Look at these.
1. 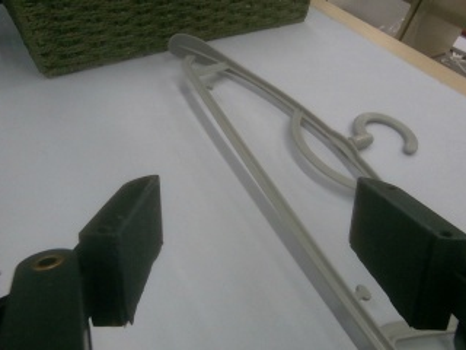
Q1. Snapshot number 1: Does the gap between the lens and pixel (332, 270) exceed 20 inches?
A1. No

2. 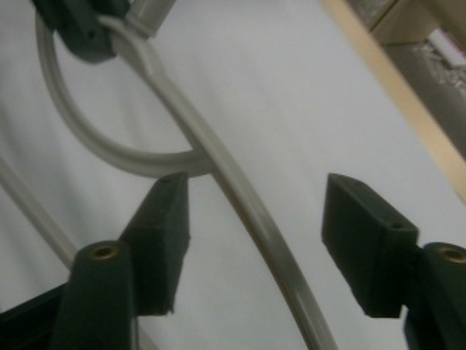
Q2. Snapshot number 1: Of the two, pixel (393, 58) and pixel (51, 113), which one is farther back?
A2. pixel (393, 58)

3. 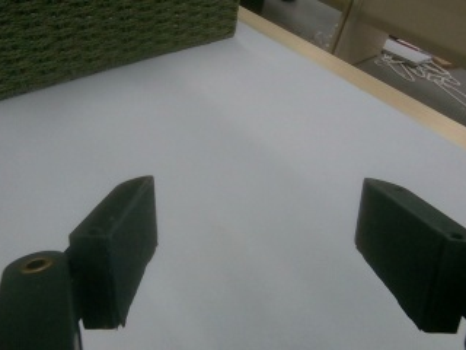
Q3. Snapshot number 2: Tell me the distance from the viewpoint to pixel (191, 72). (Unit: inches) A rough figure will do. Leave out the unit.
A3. 12

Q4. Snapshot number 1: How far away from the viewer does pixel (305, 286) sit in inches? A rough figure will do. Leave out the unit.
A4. 8

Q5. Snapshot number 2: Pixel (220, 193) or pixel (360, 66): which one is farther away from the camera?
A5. pixel (360, 66)

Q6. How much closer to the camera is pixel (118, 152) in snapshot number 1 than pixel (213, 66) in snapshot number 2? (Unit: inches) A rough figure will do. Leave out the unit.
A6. 2

